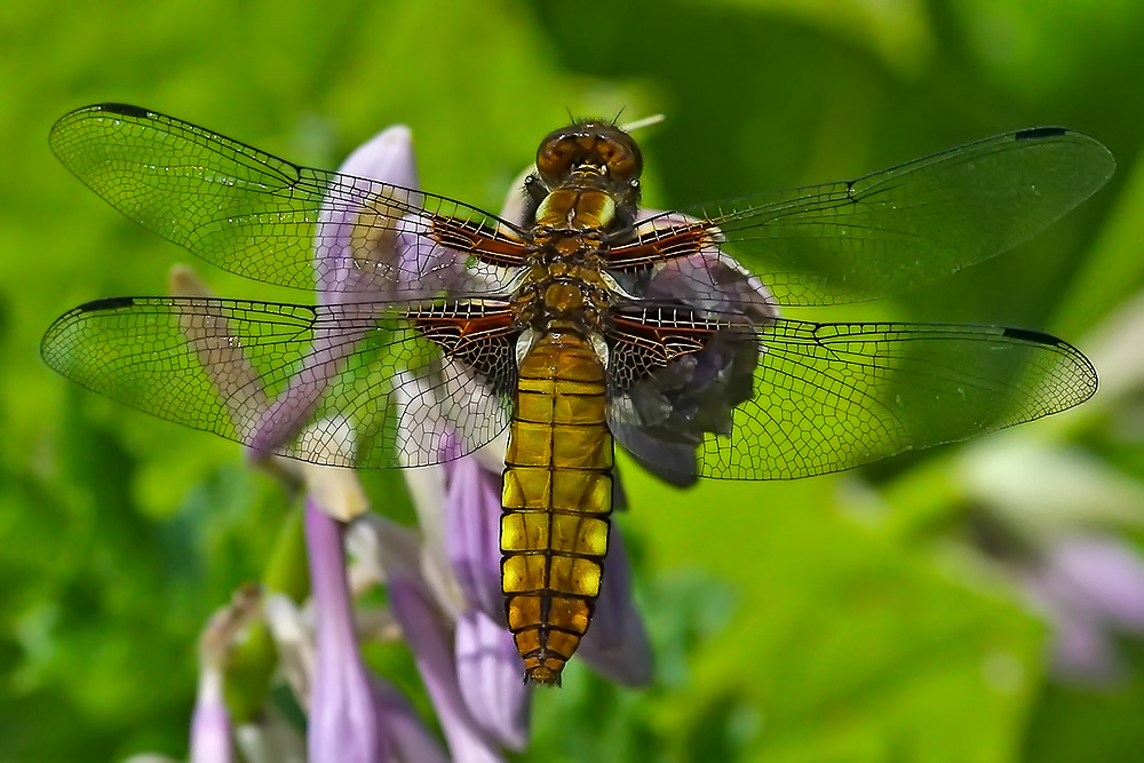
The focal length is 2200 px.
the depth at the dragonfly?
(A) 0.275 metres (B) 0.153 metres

B

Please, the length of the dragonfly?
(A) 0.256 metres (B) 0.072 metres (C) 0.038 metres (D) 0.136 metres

B

